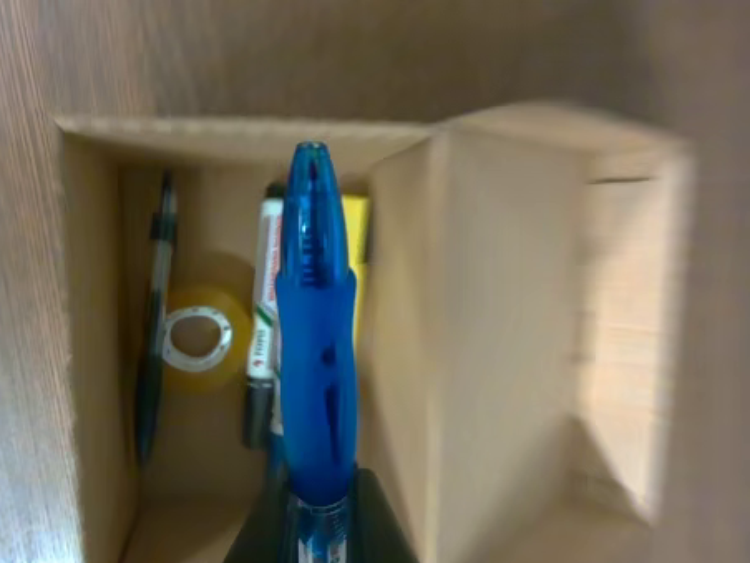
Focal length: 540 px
### For my lab report, what is the width of the yellow tape roll seen at (x=194, y=372)?
A: 0.043 meters
B: 0.021 meters
A

